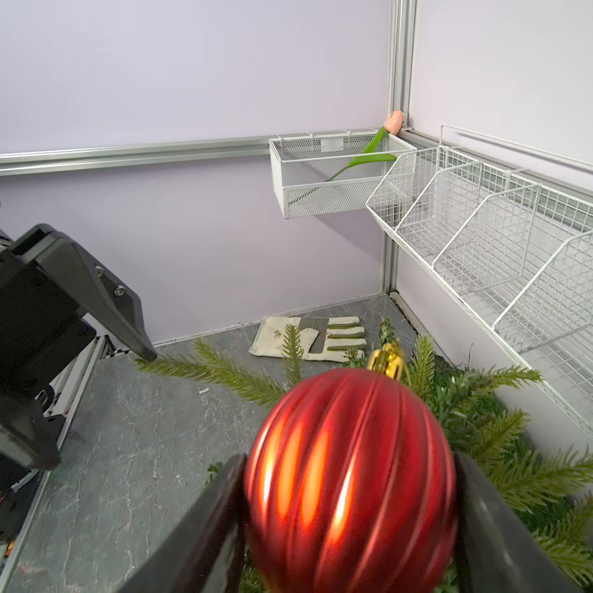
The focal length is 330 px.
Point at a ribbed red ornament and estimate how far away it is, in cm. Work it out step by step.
Position in the image: (349, 468)
Edge pixels: (244, 481), (454, 481)
Apparent size = 454 - 244 = 210 px
Actual size ≈ 4.8 cm
Depth = focal length * actual size / apparent size = 330 * 4.8 / 210 = 7.5 cm
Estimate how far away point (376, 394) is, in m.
0.081
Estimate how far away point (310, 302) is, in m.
0.887
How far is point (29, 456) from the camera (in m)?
0.164
